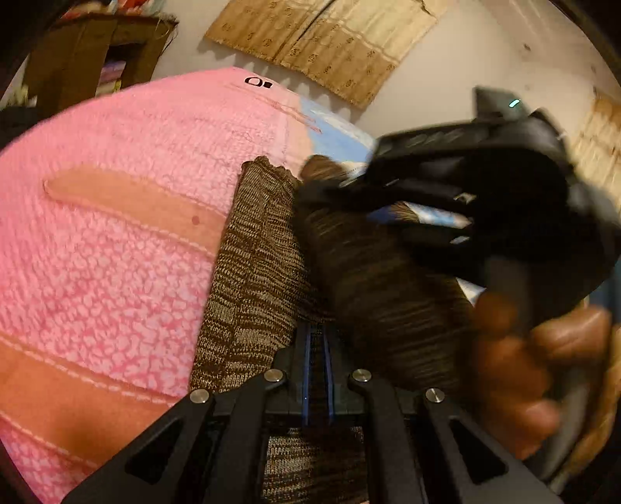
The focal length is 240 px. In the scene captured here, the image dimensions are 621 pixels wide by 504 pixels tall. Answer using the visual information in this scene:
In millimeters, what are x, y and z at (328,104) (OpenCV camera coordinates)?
(127, -1288, 1591)

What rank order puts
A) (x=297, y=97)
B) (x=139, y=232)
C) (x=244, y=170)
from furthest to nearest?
(x=297, y=97) → (x=244, y=170) → (x=139, y=232)

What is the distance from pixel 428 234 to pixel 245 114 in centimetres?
32.2

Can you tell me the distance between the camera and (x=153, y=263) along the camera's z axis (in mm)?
90

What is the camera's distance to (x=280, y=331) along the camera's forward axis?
4.11 inches

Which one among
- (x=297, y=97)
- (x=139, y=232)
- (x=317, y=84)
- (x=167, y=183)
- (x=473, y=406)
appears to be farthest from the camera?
(x=317, y=84)

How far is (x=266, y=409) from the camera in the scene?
61 millimetres

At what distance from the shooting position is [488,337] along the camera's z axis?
0.07m

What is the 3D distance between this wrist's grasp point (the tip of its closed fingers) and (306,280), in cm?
2.7

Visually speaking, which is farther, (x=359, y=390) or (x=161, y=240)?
(x=161, y=240)

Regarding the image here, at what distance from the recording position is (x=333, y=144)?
0.45 m

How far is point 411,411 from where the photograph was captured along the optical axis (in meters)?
0.06

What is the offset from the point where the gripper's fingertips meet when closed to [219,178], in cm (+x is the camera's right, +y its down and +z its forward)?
(-6.7, -9.8, 2.5)

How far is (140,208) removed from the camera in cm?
10.1

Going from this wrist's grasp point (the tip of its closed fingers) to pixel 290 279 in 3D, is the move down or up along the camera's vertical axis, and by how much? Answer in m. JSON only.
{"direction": "up", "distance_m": 0.027}

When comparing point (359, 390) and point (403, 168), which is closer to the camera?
point (359, 390)

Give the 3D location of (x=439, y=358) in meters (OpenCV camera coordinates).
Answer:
(0.051, 0.037, 0.081)

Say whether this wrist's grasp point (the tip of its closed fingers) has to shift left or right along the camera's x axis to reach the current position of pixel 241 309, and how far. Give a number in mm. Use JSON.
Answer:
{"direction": "left", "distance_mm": 31}

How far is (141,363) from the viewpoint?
0.06 meters

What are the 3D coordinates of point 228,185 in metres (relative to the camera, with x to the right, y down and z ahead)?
(-0.059, -0.056, 0.156)

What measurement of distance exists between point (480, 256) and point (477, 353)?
4.0 cm

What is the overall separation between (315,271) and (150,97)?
306 millimetres

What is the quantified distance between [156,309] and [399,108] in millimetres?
2154

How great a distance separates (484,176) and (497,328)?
0.187 feet

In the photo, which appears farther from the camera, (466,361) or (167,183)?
(167,183)

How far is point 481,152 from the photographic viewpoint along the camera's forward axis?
0.197 feet

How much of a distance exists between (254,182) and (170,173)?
60 millimetres
